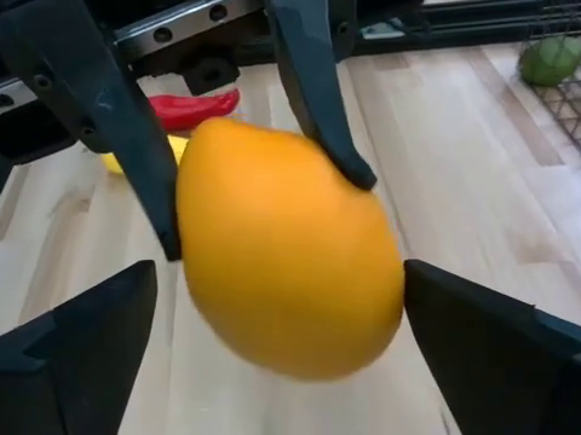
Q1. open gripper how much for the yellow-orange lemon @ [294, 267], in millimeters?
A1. ~50 mm

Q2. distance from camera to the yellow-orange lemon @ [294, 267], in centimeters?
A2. ~8.2 cm

